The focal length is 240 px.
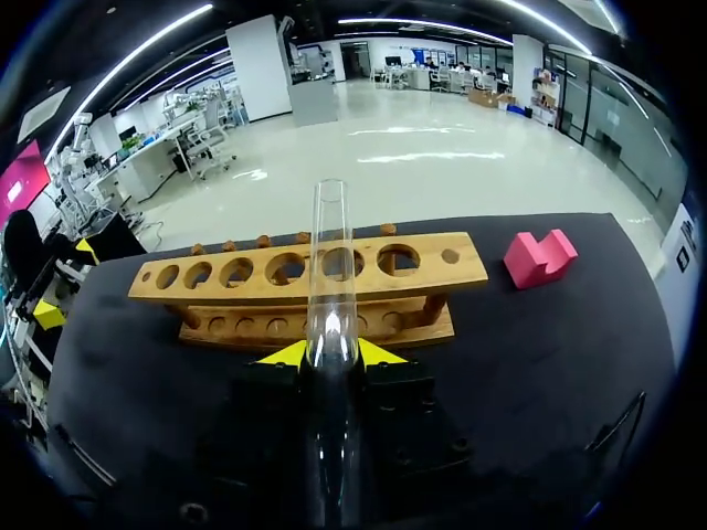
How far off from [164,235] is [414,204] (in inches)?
88.10

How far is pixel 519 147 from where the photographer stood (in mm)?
2374

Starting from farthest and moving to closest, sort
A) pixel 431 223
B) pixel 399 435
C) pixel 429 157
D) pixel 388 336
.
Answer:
1. pixel 429 157
2. pixel 431 223
3. pixel 388 336
4. pixel 399 435

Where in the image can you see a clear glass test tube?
[329, 258]

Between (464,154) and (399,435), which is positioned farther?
(464,154)

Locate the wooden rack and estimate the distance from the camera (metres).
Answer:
[221, 274], 0.125 metres

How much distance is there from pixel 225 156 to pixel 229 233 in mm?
1912

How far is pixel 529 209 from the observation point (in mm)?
1457

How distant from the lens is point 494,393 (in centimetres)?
12.3

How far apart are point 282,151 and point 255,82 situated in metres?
2.465

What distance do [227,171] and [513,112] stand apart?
20.493 feet

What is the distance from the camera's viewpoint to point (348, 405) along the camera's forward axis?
0.079 meters

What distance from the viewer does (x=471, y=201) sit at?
5.173ft

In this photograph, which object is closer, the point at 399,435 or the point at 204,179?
the point at 399,435

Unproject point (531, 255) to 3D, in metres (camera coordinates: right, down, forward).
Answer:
(0.172, -0.001, 0.156)

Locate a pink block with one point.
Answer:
(540, 256)

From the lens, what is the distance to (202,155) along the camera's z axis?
2.570m

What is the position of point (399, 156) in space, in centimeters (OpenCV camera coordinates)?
(61.9, -103.5, 218.5)

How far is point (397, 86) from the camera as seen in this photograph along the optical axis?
459.7 cm

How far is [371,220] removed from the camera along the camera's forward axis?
1.532 m
